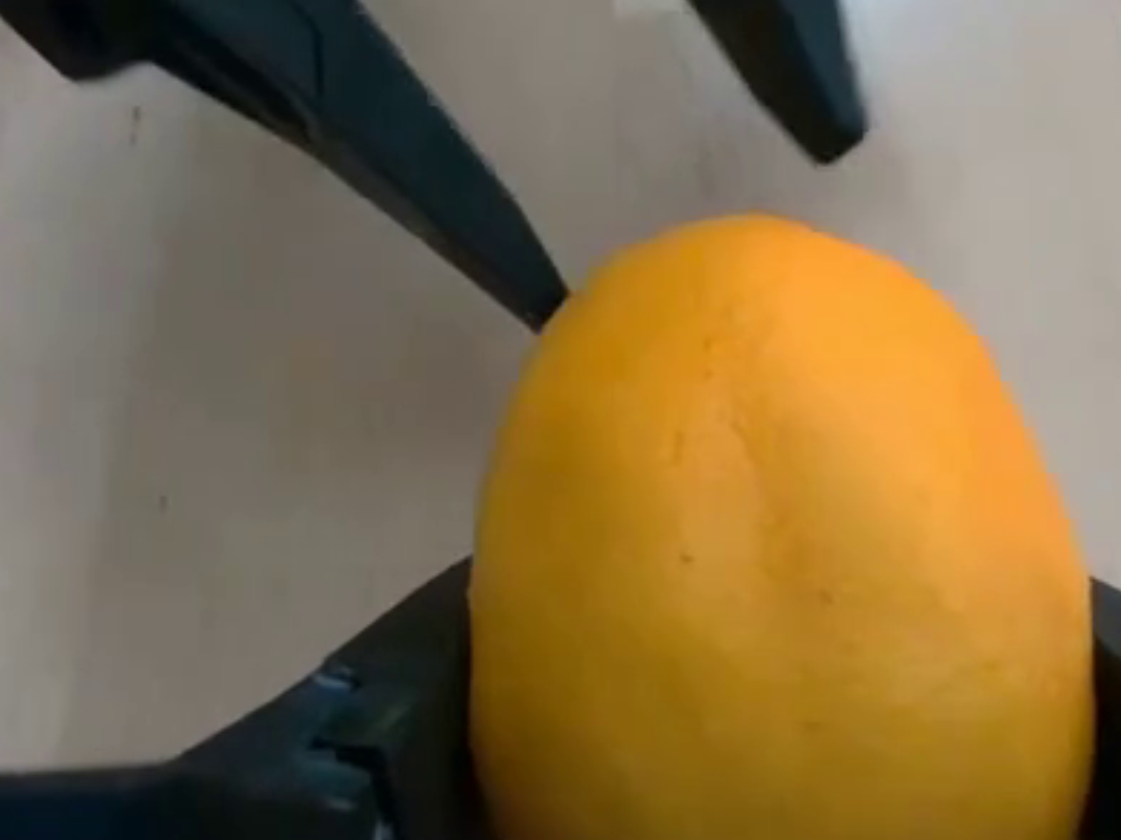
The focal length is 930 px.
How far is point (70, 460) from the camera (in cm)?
16.6
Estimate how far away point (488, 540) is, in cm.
8.2
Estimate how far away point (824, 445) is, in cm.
7.2
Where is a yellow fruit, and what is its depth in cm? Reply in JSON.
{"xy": [781, 583], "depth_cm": 6.9}
